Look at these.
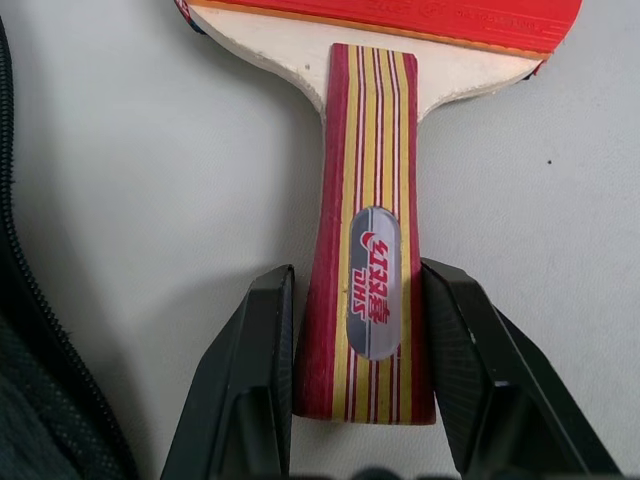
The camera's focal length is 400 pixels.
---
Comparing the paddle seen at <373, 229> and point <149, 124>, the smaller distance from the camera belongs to the paddle seen at <373, 229>.
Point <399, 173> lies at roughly 10 cm from the camera.
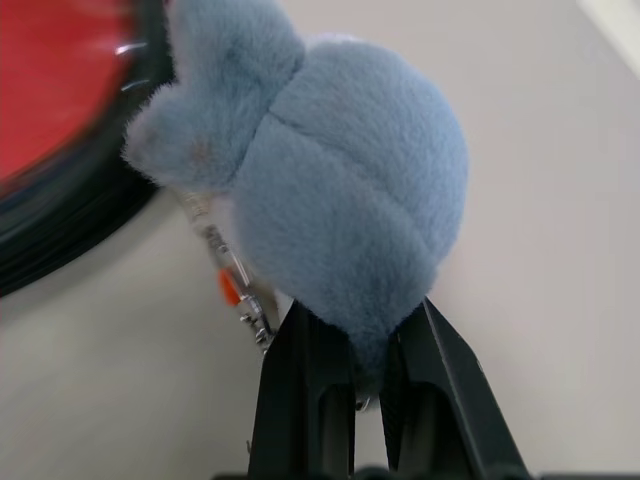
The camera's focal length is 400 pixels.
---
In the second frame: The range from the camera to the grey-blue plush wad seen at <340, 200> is 6 cm.
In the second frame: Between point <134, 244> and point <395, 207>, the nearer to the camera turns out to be point <395, 207>.
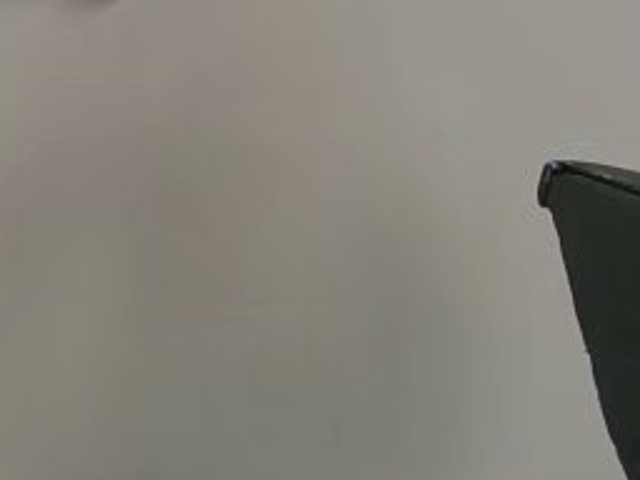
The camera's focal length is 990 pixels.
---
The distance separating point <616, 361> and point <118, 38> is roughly 18 cm.
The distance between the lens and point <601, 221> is 10 cm.
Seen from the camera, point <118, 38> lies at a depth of 25 cm.
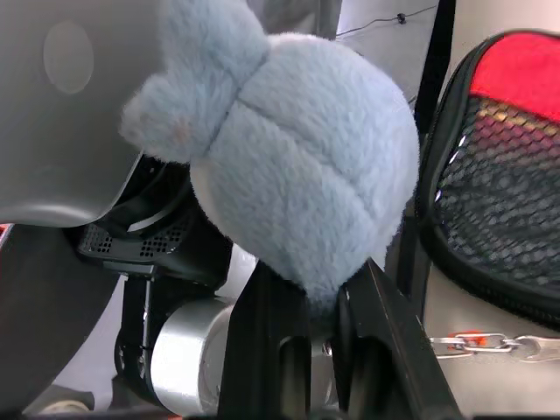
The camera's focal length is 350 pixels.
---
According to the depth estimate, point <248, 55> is 6 cm from the camera.
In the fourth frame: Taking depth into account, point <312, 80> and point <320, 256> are 3 cm apart.
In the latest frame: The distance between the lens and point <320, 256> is 7 cm.
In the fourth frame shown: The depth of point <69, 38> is 11 cm.
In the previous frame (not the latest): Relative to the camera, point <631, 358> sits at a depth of 10 cm.
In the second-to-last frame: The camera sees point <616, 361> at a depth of 10 cm.
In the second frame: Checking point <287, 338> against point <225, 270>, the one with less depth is point <287, 338>.
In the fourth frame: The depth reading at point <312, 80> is 6 cm.
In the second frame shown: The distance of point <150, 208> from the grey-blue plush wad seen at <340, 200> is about 9 cm.
